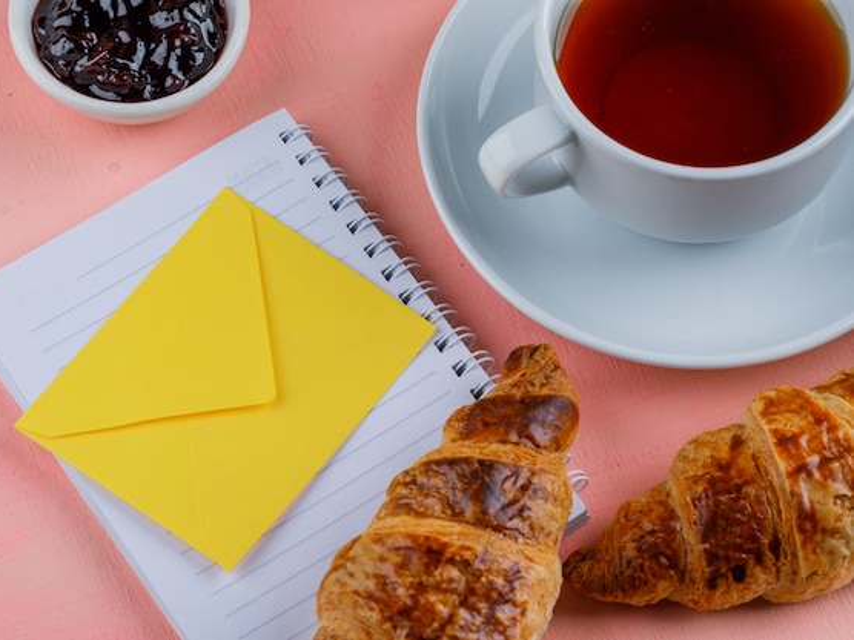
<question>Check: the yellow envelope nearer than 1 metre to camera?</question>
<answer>Yes</answer>
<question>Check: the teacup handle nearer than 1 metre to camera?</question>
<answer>Yes</answer>
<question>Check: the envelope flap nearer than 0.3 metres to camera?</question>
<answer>No</answer>
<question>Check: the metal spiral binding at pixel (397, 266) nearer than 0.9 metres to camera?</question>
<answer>Yes</answer>
